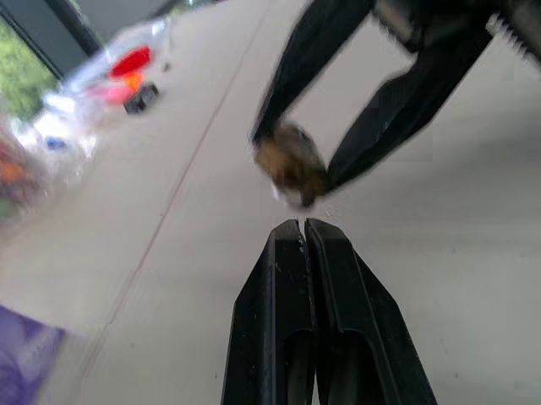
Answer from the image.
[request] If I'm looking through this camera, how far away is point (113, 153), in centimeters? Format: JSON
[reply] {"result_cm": 34.7}
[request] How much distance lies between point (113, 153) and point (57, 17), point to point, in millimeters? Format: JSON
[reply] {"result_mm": 567}
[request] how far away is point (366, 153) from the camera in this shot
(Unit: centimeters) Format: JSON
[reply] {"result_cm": 10.9}
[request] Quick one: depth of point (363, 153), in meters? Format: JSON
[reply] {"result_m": 0.109}
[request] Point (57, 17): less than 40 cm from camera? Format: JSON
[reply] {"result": false}
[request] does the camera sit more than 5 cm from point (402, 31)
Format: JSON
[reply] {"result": true}
